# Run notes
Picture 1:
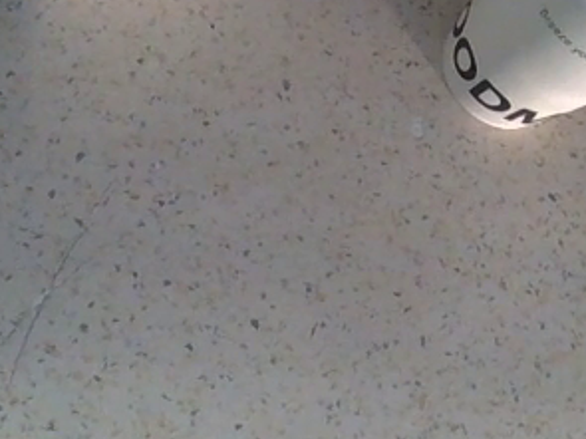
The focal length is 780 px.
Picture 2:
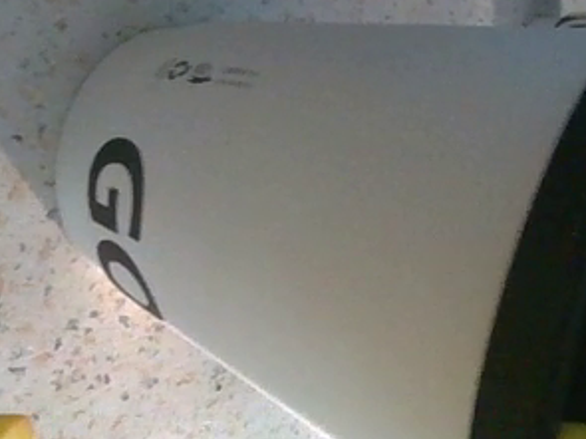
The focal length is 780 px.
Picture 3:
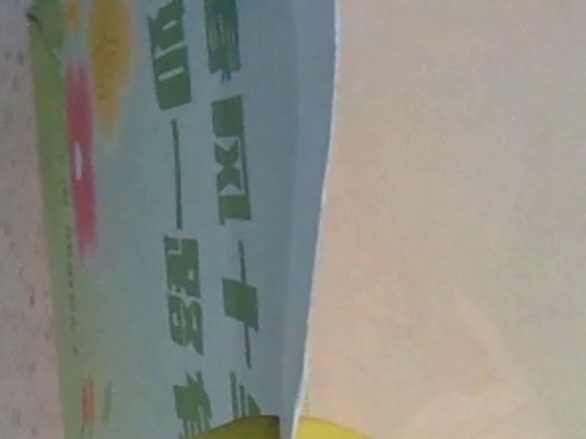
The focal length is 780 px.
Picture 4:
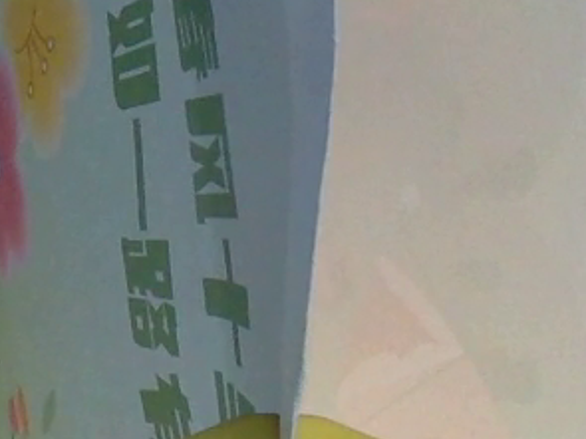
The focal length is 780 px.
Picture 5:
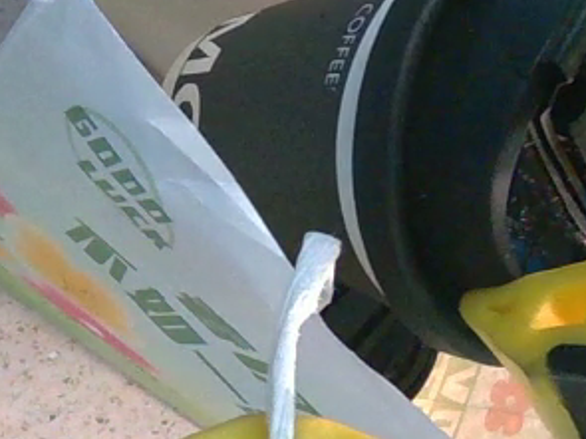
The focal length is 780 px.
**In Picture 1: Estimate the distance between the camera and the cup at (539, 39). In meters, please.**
Roughly 0.289 m from the viewpoint.

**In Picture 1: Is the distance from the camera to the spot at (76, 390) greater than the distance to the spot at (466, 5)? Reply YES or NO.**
NO

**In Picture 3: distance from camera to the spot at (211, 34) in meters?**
It's 0.103 m away.

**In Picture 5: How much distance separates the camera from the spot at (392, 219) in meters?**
It's about 0.134 m away.

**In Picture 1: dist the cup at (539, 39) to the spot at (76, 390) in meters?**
About 0.217 m.

